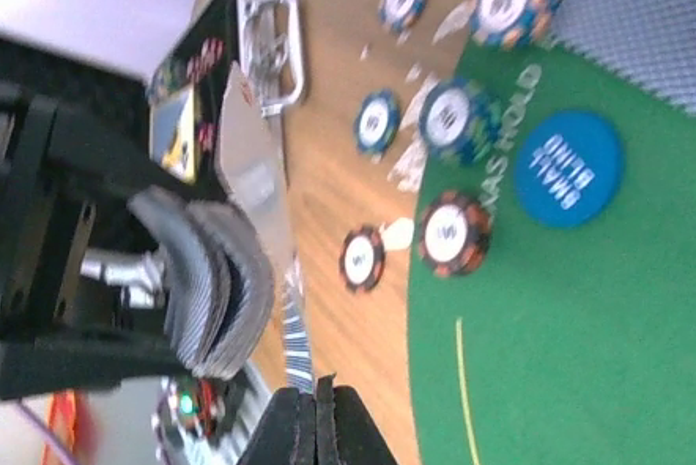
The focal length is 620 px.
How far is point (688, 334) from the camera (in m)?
0.208
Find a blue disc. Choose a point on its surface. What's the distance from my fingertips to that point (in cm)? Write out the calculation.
Where the fingertips would meet: at (317, 419), depth ≈ 9.6 cm
Blue disc: at (569, 166), depth ≈ 25.0 cm
Forward = object depth - fingertip depth = 25.0 - 9.6 = 15.4 cm
Right of the fingertips ≈ 10.3 cm
Down from the fingertips ≈ -5.0 cm
Straight-line distance = sqrt(forward^2 + right^2 + down^2) = sqrt(15.4^2 + 10.3^2 + (-5.0)^2) = 19.2 cm
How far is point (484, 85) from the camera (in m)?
0.301
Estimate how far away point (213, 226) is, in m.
0.191
